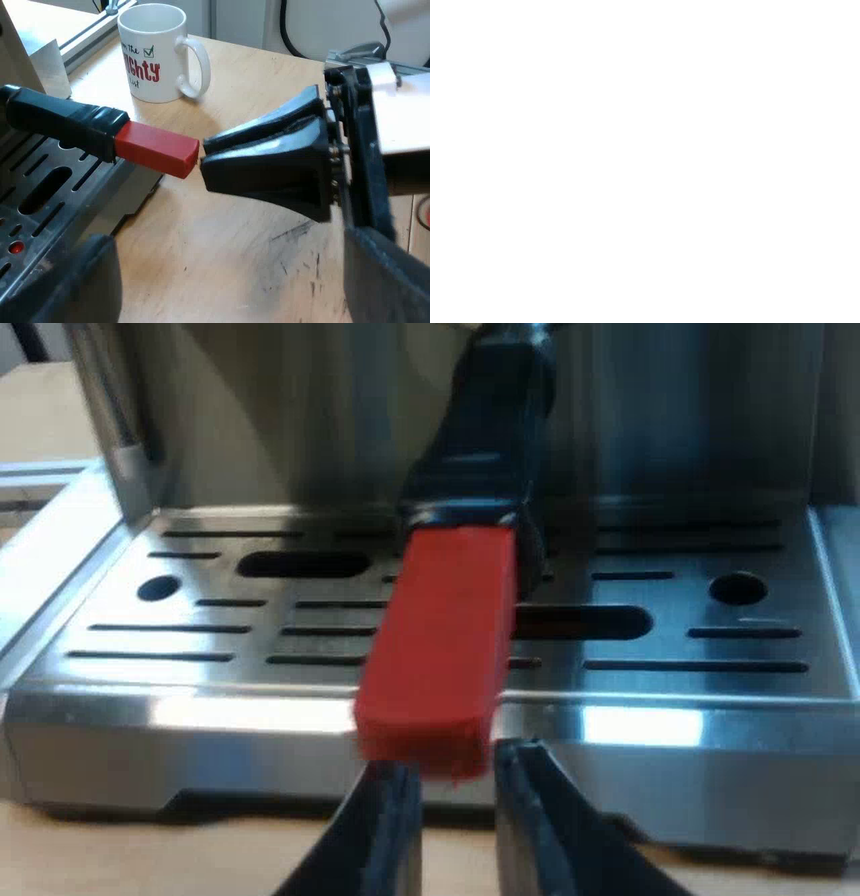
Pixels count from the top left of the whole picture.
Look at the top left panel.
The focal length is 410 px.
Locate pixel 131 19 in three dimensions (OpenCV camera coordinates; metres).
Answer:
(-0.109, -0.187, 0.504)

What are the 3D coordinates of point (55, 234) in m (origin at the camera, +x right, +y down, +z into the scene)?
(-0.122, 0.047, 0.305)

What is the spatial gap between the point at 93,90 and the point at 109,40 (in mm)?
133

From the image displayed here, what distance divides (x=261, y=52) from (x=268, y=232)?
0.341 m

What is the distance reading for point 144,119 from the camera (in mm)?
498

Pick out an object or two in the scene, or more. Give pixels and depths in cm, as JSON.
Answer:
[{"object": "wooden table", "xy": [222, 257], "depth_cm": 35.9}, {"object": "white mug", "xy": [152, 51], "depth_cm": 47.0}, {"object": "slotted steel drip tray", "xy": [40, 195], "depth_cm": 33.9}, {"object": "metal frame rail", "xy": [88, 33], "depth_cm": 59.4}, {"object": "red block", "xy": [155, 148], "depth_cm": 23.1}]

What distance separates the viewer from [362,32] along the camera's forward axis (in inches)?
51.75

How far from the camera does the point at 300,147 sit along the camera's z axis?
192 millimetres

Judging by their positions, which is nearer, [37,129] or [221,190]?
[221,190]

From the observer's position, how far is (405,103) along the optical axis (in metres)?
0.185

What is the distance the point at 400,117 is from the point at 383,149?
17mm

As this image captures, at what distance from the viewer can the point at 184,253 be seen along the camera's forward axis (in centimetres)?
36.2

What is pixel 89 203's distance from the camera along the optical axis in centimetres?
32.8

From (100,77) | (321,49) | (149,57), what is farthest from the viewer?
(321,49)

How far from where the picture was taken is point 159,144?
233 mm

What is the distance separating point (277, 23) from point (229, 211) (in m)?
1.148

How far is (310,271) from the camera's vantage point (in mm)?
350

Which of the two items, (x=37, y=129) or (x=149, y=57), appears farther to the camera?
(x=149, y=57)
